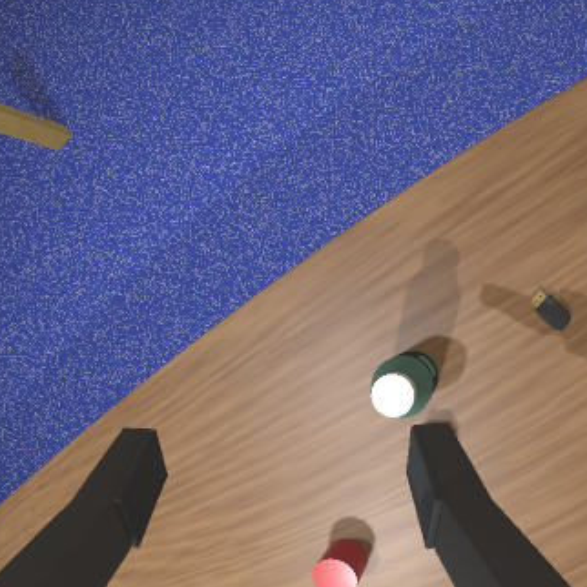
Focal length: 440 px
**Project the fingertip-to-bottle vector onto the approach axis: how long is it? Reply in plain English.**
About 16.8 cm.

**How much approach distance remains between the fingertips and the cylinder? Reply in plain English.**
Roughly 18.7 cm ahead of the tips.

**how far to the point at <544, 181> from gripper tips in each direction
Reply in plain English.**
To get to the point at <544, 181>: 22.4 cm to the right, 7.3 cm up and 29.4 cm forward.

